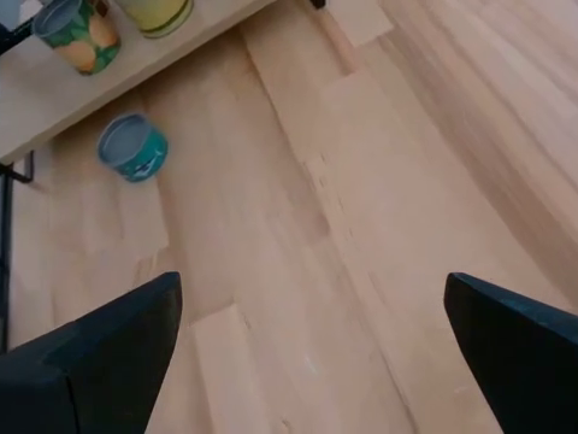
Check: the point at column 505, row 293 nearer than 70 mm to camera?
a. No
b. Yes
a.
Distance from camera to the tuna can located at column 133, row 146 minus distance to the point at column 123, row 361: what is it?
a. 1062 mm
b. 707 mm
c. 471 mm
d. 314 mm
d.
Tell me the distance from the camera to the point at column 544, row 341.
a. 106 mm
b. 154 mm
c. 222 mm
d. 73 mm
d.
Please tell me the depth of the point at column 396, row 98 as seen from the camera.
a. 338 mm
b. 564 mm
a.
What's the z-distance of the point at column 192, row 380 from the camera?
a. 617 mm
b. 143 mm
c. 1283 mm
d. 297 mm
d.
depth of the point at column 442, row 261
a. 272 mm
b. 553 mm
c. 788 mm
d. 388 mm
a.
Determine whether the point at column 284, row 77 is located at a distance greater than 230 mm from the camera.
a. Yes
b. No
a.
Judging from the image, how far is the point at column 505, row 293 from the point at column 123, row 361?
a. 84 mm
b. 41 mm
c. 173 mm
a.
